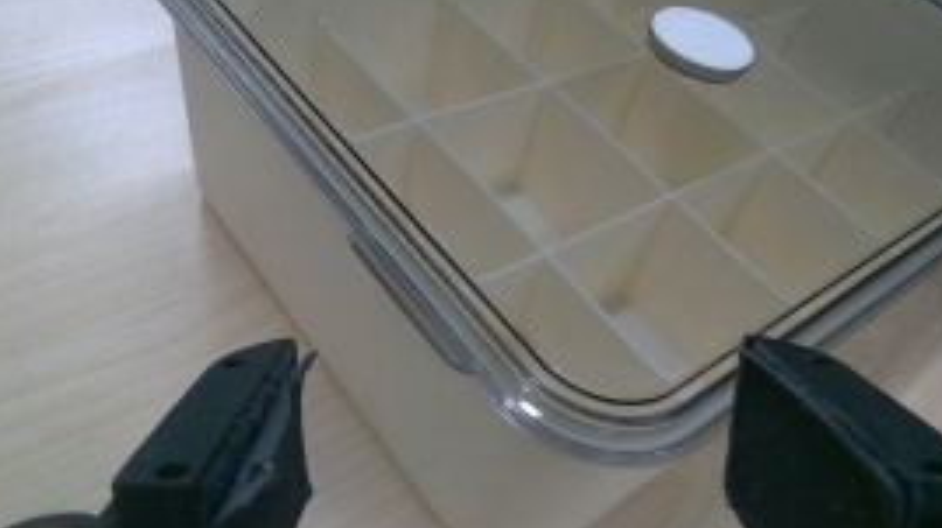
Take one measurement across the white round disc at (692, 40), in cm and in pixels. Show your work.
Physical size ≈ 3.4 cm
Edges: (654, 21), (748, 68)
Apparent size = √((748 − 654)² + (68 − 21)²) = 105 px
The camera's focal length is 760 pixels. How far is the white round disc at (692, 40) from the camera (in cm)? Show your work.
Depth = focal length × physical size / apparent size = 760 × 3.4 / 105 = 24.6 cm
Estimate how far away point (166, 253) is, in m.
0.250
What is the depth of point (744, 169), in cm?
26.6
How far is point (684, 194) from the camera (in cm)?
24.7
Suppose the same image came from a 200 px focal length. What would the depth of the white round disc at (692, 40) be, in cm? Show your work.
Depth = focal length × physical size / apparent size = 200 × 3.4 / 105 = 6.5 cm
